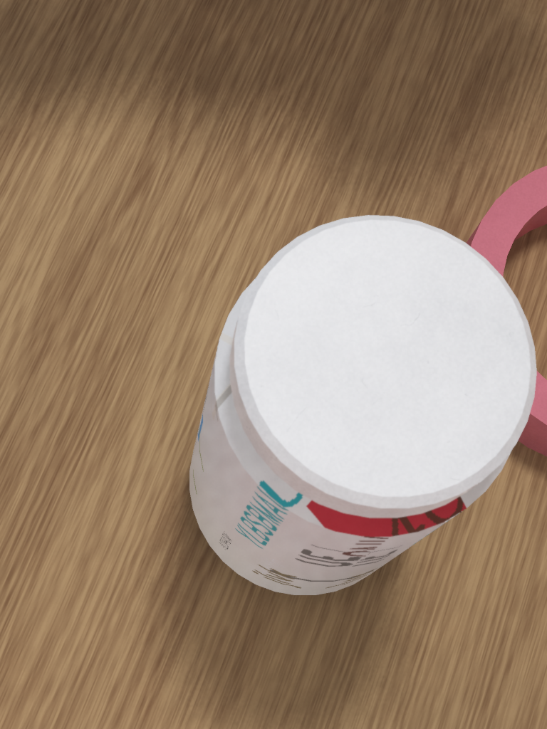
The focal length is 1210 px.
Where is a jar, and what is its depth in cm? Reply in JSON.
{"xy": [357, 402], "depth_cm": 24.6}
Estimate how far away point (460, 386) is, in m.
0.250
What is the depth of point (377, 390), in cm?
24.7
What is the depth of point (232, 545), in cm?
33.2
